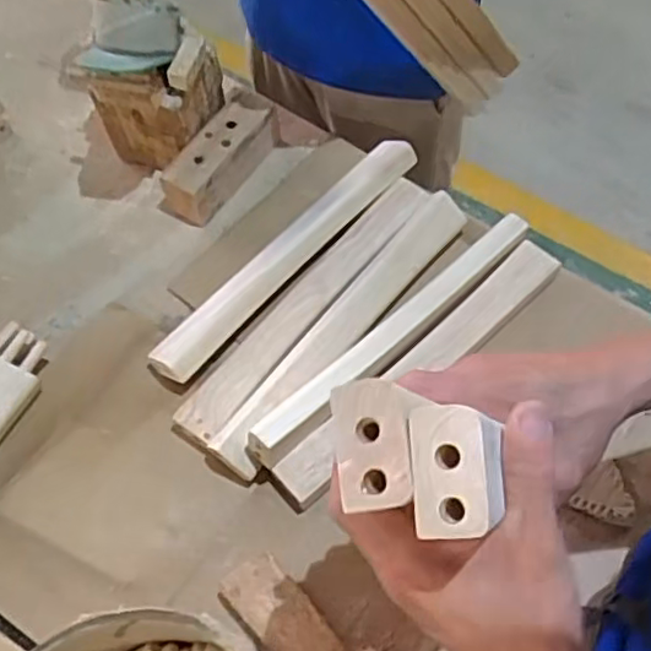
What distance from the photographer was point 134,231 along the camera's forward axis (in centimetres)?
83.5

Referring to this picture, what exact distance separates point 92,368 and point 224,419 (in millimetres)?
153

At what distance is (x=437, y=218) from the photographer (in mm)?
789

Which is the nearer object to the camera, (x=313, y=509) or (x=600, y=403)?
(x=600, y=403)

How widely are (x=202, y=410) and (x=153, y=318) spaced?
0.138 meters

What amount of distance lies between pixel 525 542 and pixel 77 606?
468 millimetres

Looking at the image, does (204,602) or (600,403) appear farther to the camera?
(204,602)

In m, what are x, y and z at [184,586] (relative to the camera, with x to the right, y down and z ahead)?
(-0.122, 0.230, 0.651)

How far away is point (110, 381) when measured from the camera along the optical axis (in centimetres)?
72.9

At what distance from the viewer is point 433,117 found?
932mm

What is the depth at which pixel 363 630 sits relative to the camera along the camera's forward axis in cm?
61.0

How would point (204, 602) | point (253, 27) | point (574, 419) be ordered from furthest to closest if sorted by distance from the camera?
point (253, 27) > point (204, 602) > point (574, 419)

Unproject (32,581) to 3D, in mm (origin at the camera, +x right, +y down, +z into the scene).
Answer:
(-248, 220, 643)

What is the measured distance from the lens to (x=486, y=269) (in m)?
0.738

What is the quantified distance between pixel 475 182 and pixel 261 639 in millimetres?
1259

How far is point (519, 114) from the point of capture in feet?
5.619

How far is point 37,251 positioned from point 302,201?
11.44 inches

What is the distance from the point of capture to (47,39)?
0.947 meters

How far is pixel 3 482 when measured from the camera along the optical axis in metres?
0.699

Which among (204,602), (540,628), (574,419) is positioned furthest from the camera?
(204,602)

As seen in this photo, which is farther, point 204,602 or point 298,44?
point 298,44

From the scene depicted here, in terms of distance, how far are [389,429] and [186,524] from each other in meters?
0.441

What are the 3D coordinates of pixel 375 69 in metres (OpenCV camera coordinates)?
(0.066, -0.322, 0.931)
